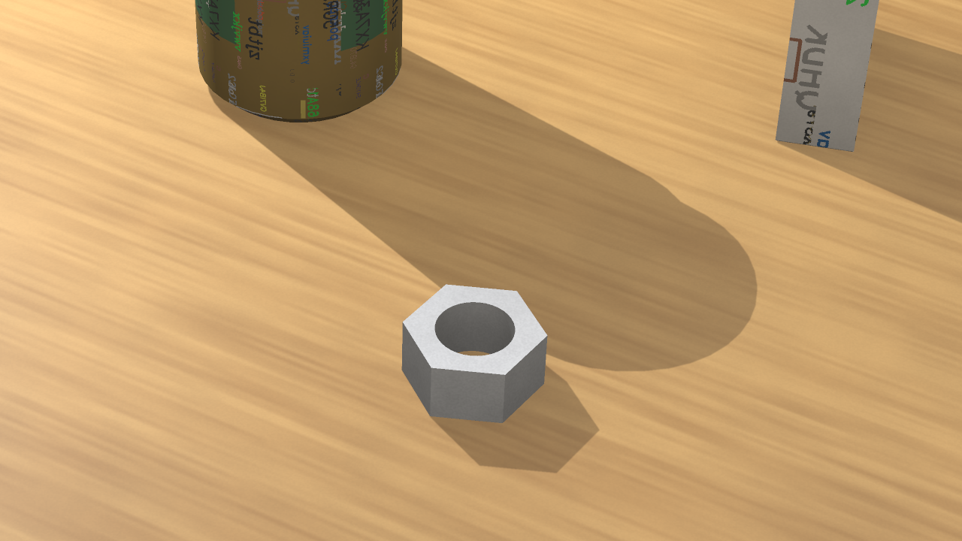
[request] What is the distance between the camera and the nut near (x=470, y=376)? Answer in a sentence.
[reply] It's about 730 mm away.
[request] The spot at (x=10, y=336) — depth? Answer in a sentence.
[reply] The camera is 764 mm from the spot at (x=10, y=336).
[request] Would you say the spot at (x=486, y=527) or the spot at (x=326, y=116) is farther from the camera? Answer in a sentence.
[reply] The farther one is the spot at (x=326, y=116).
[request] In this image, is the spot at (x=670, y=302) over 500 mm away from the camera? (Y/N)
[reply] Y
